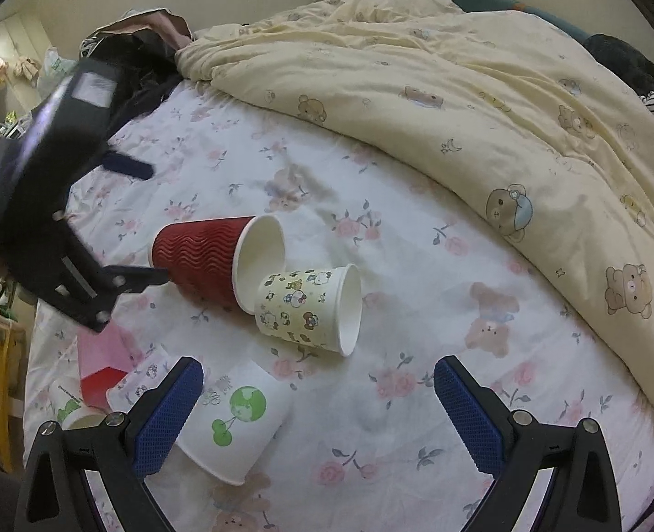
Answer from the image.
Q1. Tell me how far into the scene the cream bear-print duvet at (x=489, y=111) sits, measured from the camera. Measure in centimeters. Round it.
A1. ~28 centimeters

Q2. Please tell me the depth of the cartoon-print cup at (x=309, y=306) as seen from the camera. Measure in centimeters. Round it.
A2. ~19 centimeters

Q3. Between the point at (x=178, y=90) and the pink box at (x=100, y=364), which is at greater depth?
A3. the point at (x=178, y=90)

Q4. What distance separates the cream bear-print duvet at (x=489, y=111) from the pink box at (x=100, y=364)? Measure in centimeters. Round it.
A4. ~51 centimeters

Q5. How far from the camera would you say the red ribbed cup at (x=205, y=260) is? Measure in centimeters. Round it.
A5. ~21 centimeters

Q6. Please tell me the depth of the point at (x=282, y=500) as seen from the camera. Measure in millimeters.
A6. ~163 millimeters

